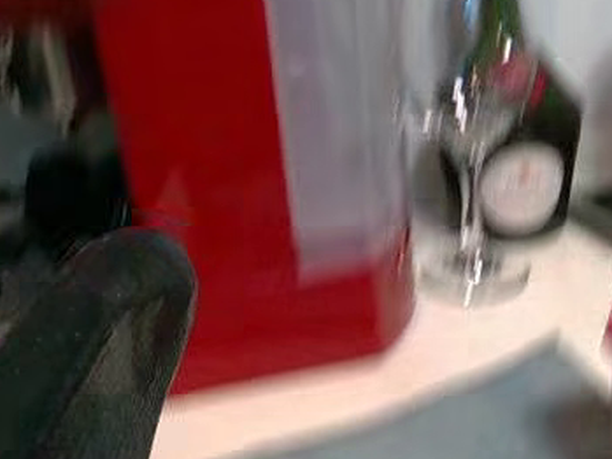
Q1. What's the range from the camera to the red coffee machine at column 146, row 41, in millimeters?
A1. 295 millimeters

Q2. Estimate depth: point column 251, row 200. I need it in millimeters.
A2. 324 millimeters

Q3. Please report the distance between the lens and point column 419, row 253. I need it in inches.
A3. 18.6 inches

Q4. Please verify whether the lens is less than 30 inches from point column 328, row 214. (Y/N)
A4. Y

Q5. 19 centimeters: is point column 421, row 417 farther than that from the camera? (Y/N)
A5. Y

